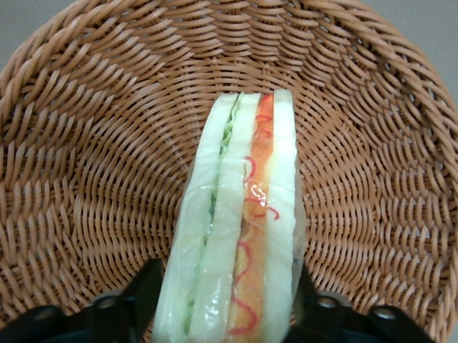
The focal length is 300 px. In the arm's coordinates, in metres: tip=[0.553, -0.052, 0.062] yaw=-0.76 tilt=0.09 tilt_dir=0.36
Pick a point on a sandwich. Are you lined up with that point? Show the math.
Sandwich: at (237, 240)
Where the gripper would land: (228, 270)
Offset right in the picture ≈ 0.005 m
Offset up in the picture ≈ 0.028 m
Picture right, in the arm's axes = (cos(yaw), sin(yaw)) = (cos(-0.76), sin(-0.76)) = (0.725, -0.689)
Picture up, in the arm's axes = (-sin(yaw), cos(yaw)) = (0.689, 0.725)
Move = offset right * picture right + offset up * picture up = 0.005 * (0.725, -0.689) + 0.028 * (0.689, 0.725) = (0.023, 0.017) m
Target = tip + move = (0.553, -0.052) + (0.023, 0.017) = (0.576, -0.035) m
Distance to move = sqrt(0.023^2 + 0.017^2) = 0.029 m
Lined up (within 0.02 m)? 0.029 >= 0.02, so no
